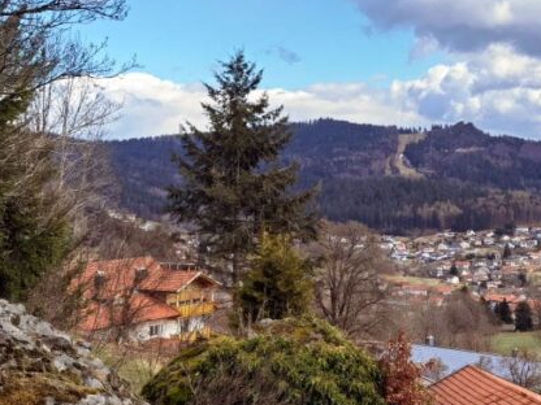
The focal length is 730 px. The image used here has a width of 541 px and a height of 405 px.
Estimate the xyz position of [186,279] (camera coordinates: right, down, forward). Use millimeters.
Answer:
(-3667, 3516, 34228)

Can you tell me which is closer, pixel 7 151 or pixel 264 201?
pixel 7 151

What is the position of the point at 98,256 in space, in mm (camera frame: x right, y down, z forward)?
(-5390, 1710, 24391)

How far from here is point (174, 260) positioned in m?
33.7

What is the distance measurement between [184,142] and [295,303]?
12.5m

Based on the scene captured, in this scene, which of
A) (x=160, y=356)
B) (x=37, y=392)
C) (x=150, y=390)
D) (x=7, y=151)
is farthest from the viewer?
(x=160, y=356)

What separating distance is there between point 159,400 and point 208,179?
782 inches

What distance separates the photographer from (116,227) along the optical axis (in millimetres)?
30678

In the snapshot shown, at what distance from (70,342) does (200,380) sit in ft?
9.49

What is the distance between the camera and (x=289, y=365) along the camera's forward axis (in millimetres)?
9250

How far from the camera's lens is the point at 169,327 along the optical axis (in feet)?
122

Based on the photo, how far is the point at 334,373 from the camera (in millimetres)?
9348

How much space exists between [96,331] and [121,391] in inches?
583

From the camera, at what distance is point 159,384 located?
9449 millimetres

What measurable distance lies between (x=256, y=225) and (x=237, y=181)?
1.84m

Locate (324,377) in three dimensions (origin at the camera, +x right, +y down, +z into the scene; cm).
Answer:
(71, 219, 920)

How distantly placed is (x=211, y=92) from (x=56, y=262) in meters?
14.3

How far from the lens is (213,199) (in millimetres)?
28308

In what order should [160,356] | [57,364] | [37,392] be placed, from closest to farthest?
[37,392]
[57,364]
[160,356]

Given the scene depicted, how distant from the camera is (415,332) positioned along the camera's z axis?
55.9 metres

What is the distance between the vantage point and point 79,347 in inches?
264

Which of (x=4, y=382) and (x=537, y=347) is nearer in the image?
(x=4, y=382)

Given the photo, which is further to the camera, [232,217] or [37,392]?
[232,217]
